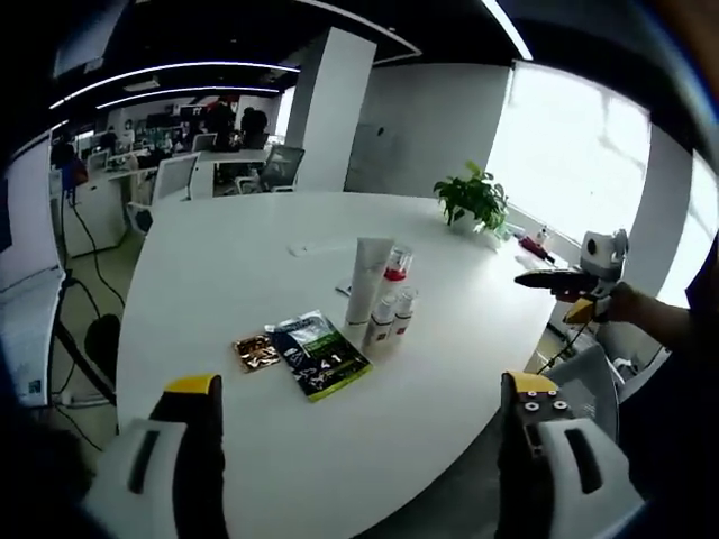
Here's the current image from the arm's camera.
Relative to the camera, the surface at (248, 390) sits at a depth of twenty-seven centimetres.
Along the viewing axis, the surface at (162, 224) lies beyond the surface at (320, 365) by twenty-six centimetres.
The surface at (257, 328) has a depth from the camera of thirty-seven centimetres.
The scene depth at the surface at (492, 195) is ninety-nine centimetres.
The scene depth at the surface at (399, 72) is two hundred seventy-three centimetres.
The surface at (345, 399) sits thirty centimetres from the camera.
